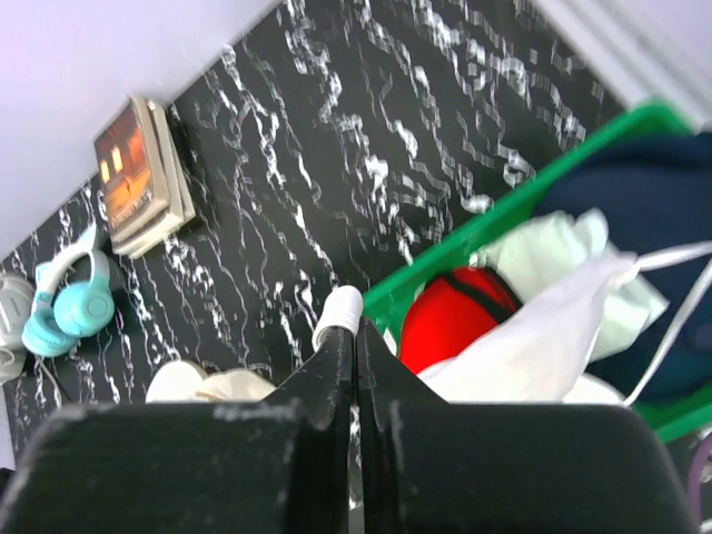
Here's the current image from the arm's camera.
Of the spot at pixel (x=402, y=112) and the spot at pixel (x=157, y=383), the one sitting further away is the spot at pixel (x=157, y=383).
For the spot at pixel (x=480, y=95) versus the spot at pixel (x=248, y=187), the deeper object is the spot at pixel (x=248, y=187).
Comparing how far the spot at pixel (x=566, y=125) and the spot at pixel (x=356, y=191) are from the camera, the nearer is the spot at pixel (x=566, y=125).
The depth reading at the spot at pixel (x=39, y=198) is 81 centimeters.
